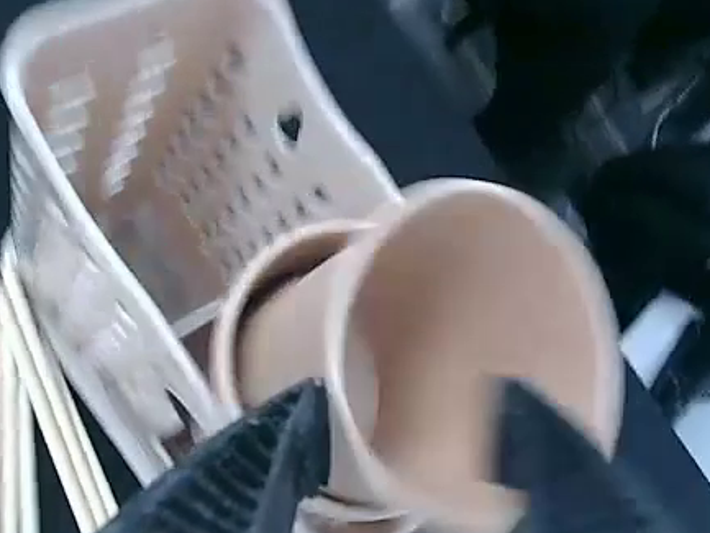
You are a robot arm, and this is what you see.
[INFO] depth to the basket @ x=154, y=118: 26 cm
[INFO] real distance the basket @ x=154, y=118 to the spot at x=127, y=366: 8 cm
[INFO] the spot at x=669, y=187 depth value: 98 cm
